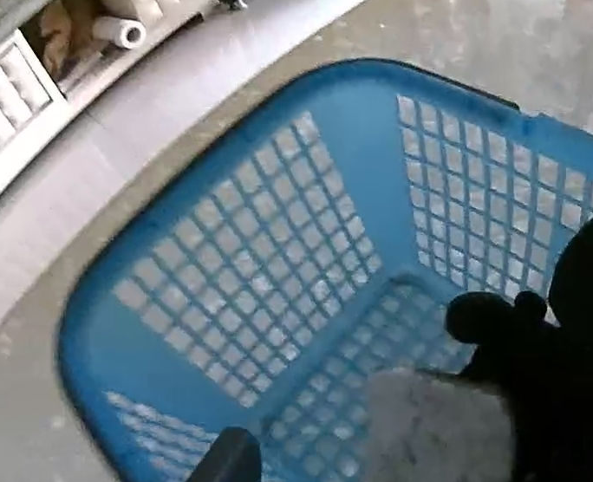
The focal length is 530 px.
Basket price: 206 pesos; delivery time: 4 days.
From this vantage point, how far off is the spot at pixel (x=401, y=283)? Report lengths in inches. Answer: roughly 11.3 inches
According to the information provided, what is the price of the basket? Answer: The price of the basket is 206 pesos.
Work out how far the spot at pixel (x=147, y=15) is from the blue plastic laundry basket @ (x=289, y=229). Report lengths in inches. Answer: roughly 56.1 inches
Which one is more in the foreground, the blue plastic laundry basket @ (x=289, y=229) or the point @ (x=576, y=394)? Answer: the point @ (x=576, y=394)
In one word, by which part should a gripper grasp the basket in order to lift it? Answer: Rim
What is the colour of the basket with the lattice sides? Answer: Blue
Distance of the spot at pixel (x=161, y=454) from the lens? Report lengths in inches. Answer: roughly 6.1 inches
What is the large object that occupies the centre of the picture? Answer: A plastic basket
